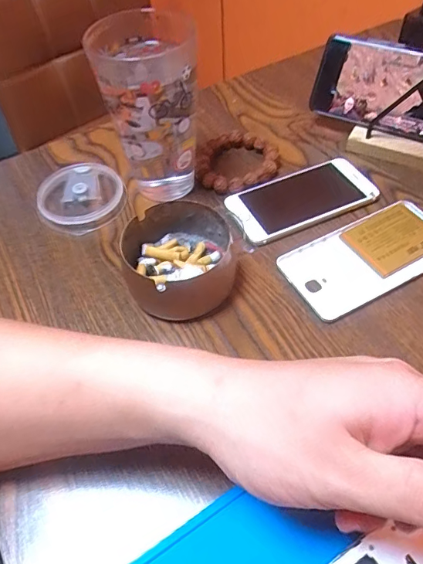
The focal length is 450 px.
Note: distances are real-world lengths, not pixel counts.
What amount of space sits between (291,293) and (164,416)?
184 mm

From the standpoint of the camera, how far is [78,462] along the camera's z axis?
28.4 centimetres

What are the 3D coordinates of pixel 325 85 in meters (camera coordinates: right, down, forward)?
(0.119, -0.205, 0.467)

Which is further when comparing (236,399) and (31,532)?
(31,532)

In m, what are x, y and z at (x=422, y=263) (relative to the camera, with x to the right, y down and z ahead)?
(0.173, -0.016, 0.366)

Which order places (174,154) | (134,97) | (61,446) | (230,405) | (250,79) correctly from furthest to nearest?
(250,79)
(174,154)
(134,97)
(61,446)
(230,405)

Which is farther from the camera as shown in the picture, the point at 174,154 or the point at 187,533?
the point at 174,154

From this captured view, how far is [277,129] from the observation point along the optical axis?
19.53 inches

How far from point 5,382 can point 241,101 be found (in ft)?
1.422

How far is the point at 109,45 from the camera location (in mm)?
374

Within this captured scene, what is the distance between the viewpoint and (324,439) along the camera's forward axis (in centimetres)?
17.1

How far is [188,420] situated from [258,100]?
1.453 ft

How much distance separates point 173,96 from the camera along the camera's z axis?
347mm

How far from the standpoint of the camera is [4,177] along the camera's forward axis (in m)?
0.470

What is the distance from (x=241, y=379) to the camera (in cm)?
19.7

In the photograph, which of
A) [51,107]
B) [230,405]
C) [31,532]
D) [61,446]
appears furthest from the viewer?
[51,107]

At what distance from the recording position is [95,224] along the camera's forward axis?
0.415 meters

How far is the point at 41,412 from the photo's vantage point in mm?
223

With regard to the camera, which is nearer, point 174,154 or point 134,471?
point 134,471

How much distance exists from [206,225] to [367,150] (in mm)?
204

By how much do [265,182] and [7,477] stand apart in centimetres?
32.0

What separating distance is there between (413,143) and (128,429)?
0.392 meters

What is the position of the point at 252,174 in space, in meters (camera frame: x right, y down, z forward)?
(0.039, -0.104, 0.431)
